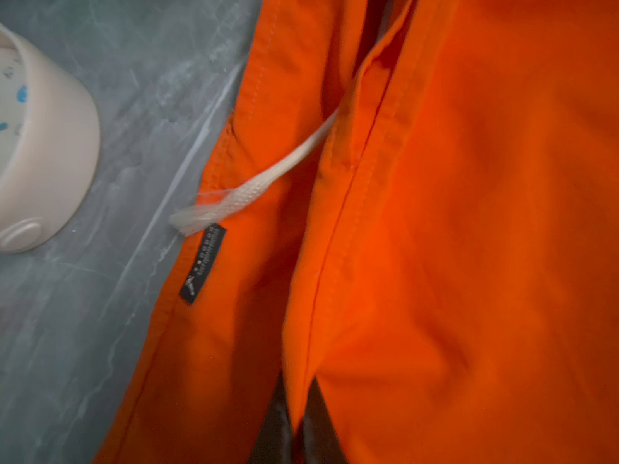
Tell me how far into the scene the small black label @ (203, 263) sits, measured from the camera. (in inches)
In camera coordinates, the small black label @ (203, 263) has a depth of 5.1 in.
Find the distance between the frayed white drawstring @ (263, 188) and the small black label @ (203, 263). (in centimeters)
The vector from the frayed white drawstring @ (263, 188) to the small black label @ (203, 263) has a length of 4.7 cm.
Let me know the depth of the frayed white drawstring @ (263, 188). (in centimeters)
The estimated depth of the frayed white drawstring @ (263, 188) from the camera is 12.4 cm.
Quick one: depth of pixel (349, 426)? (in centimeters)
Pixel (349, 426) lies at roughly 10.1 cm from the camera.
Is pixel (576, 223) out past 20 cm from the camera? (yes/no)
No.
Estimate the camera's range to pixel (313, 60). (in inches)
The estimated depth of pixel (313, 60) from the camera is 5.2 in.
